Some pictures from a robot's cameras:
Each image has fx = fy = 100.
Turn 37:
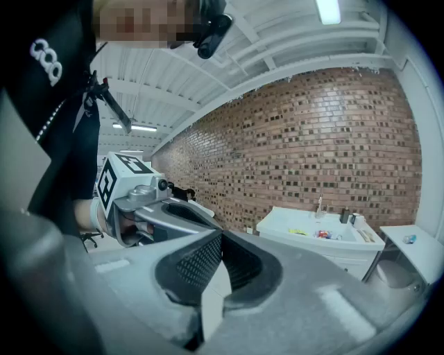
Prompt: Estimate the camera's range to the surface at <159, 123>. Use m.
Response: The camera is 2.6 m from the surface at <159, 123>.

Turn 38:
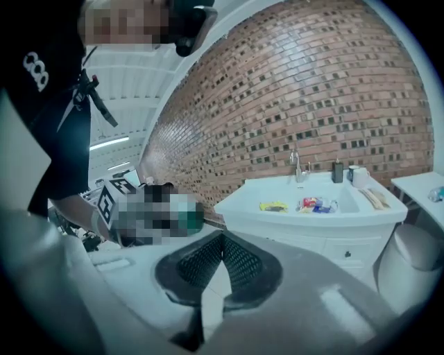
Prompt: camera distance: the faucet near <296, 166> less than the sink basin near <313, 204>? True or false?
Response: False

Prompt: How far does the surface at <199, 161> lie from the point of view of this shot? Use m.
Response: Roughly 1.5 m from the viewpoint.

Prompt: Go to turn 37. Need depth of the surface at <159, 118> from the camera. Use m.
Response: 2.3 m, roughly.

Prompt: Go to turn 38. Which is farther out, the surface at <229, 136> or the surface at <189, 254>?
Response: I think the surface at <229, 136>.

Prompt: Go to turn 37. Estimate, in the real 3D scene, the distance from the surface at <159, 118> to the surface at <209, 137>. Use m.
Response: About 1.7 m.

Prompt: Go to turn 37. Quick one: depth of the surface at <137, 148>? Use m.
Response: Approximately 3.7 m.

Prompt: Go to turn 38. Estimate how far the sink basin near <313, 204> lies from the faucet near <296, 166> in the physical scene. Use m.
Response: 0.3 m

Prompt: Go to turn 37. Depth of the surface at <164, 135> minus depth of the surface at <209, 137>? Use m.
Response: By about 1.5 m.

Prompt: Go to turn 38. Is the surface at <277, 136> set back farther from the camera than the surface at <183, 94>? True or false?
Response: False

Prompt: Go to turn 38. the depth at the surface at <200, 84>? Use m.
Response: 1.0 m.

